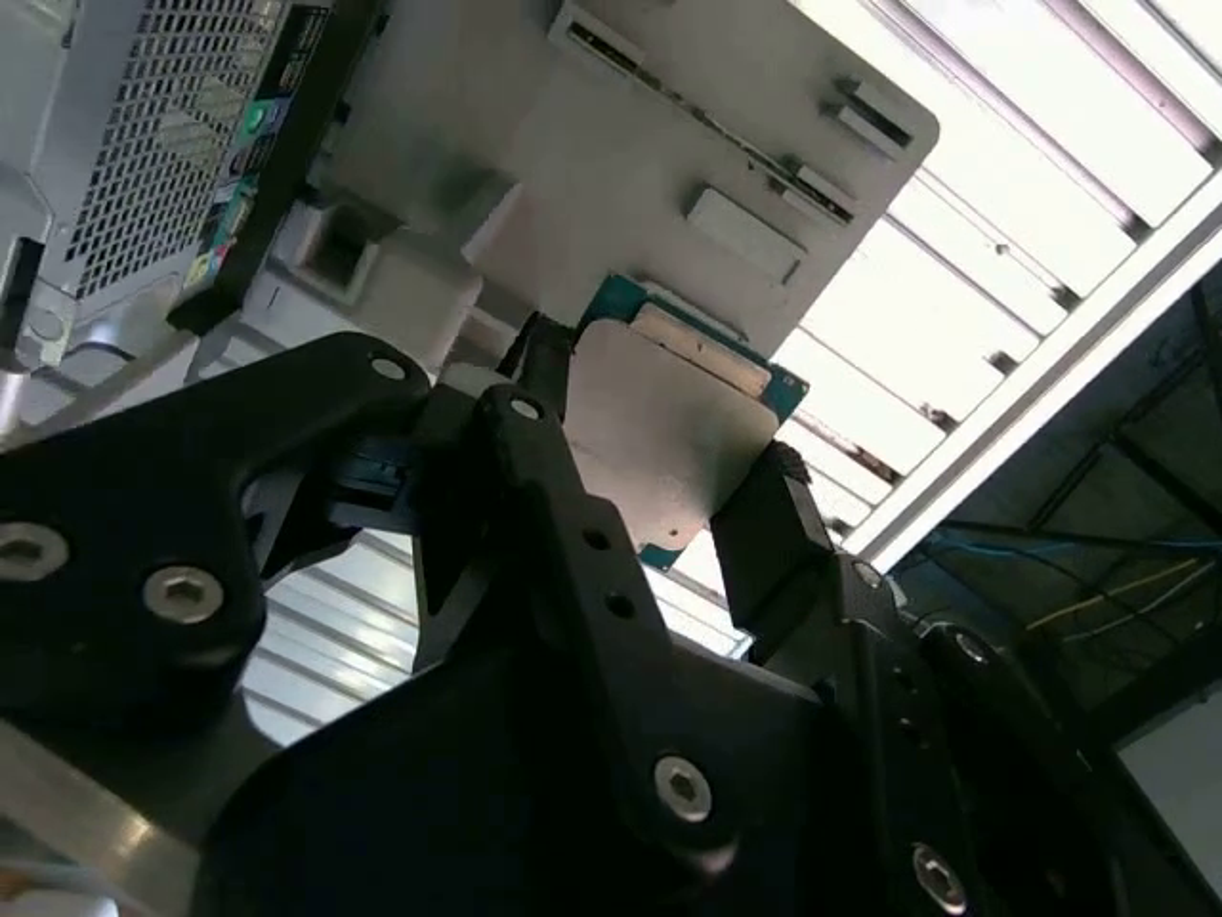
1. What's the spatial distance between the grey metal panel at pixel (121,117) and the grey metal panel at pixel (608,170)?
about 18.5 centimetres
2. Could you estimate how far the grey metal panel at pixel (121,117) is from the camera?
about 19.7 centimetres
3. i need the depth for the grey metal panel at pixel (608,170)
about 32.6 centimetres
